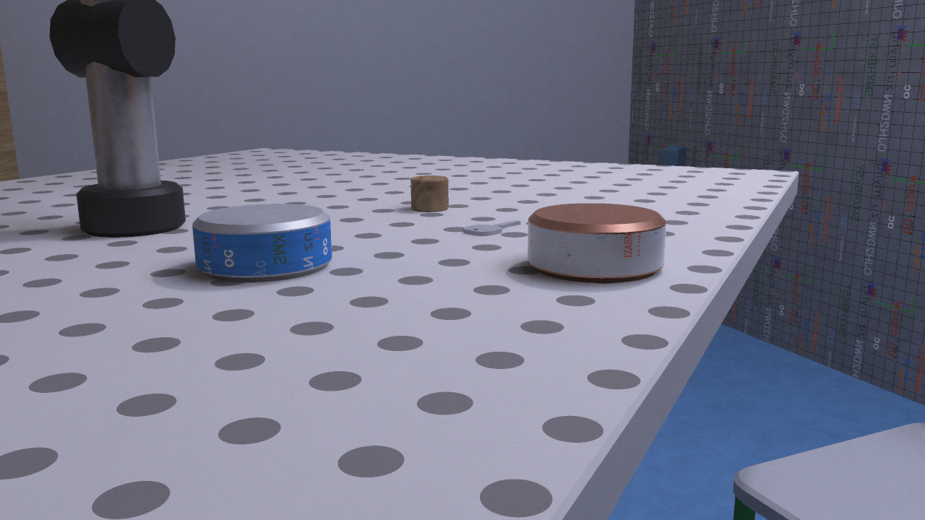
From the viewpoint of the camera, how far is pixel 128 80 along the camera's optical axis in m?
0.59

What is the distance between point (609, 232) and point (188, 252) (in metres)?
0.29

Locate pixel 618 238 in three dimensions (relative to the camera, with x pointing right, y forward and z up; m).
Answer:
(0.090, 0.448, 0.012)

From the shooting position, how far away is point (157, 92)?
2787mm

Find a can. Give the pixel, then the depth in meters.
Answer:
[262,242], 0.458 meters

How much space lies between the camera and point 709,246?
1.811 ft

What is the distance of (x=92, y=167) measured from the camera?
108.38 inches

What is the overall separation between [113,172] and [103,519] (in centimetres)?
44.3

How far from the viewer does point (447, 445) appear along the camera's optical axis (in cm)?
25.9

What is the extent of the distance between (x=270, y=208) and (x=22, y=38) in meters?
2.56

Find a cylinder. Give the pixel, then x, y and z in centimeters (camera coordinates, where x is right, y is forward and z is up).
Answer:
(429, 193), at (-2.9, 69.4, 5.9)

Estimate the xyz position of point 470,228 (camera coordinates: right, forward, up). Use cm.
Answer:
(0.6, 60.6, 2.4)

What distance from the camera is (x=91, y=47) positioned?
57.5 centimetres

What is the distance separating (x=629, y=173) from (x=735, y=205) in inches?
9.66

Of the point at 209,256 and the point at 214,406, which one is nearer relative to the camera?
the point at 214,406

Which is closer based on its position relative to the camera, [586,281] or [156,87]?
[586,281]

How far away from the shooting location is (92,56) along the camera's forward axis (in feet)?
1.90

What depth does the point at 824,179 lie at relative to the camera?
265.3 cm

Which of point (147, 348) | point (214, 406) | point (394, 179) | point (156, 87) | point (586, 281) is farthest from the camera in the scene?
point (156, 87)
